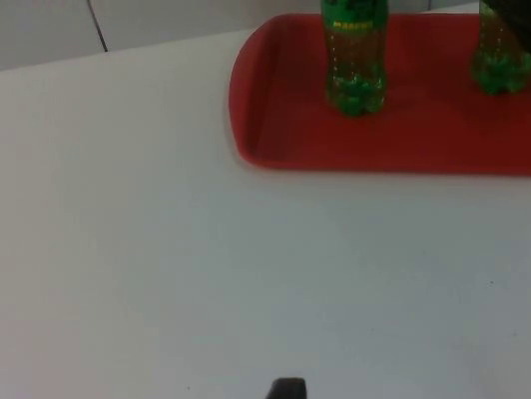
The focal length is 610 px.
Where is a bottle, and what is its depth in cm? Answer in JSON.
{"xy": [355, 24], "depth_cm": 53.7}
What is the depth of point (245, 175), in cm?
57.6
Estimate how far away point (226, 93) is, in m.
0.658
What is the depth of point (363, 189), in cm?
55.9
